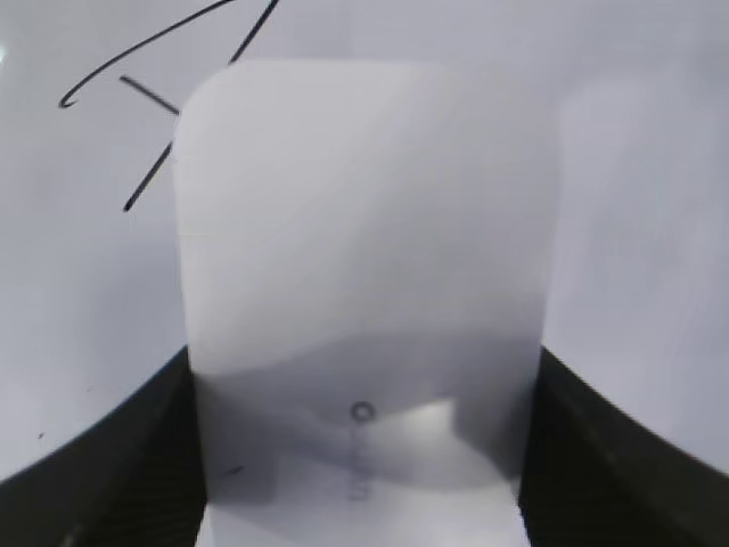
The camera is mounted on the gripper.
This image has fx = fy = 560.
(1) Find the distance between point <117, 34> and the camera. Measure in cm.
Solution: 23.1 cm
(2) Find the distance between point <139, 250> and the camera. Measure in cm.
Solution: 24.4 cm
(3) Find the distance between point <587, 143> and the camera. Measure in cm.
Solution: 24.7 cm
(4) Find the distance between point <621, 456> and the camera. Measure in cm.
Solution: 7.4 cm
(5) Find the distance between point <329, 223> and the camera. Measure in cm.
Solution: 9.1 cm
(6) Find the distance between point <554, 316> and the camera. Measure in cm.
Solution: 26.0 cm
